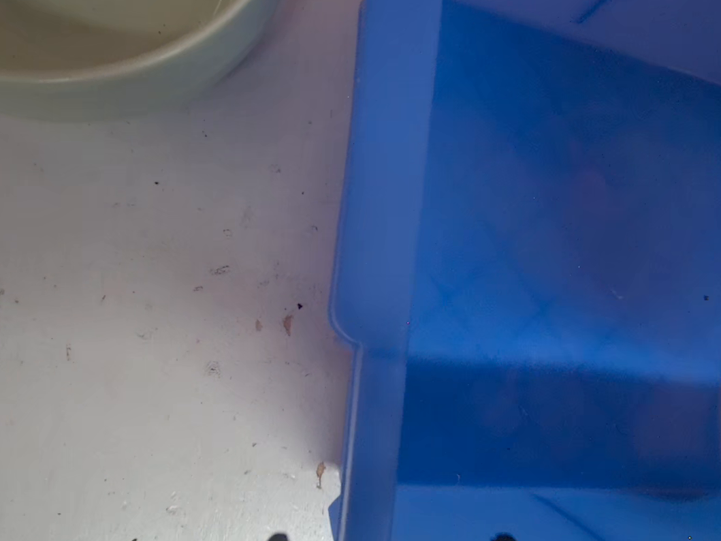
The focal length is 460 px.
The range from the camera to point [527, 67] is 22 cm.
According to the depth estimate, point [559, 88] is 22 cm from the camera.
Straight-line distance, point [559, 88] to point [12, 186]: 24 cm.
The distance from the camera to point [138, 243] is 19 cm.
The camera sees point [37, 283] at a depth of 18 cm.
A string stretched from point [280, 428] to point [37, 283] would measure 11 cm.
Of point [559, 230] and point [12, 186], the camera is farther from point [559, 230].
